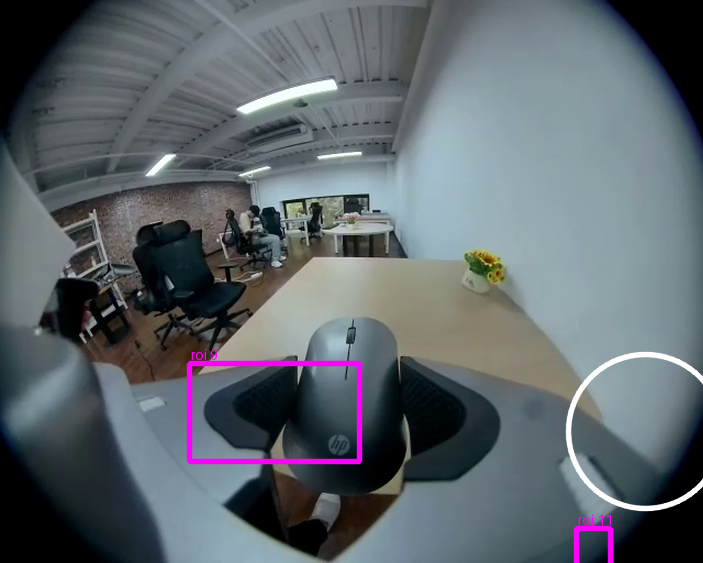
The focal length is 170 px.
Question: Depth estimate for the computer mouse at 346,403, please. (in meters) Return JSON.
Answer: {"result_m": 0.07}

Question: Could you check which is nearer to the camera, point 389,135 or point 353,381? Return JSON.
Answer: {"result": "point 353,381"}

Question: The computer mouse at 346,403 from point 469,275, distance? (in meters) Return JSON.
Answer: {"result_m": 0.74}

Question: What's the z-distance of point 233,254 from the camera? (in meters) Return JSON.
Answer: {"result_m": 4.21}

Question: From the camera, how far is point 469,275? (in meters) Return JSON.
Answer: {"result_m": 0.61}

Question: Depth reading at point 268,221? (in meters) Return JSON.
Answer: {"result_m": 3.62}

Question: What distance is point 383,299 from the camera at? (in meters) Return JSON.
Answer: {"result_m": 0.60}

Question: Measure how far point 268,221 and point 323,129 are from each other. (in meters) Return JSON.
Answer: {"result_m": 2.75}

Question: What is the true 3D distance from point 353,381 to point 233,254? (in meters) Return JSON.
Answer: {"result_m": 5.44}

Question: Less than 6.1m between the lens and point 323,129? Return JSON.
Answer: {"result": true}

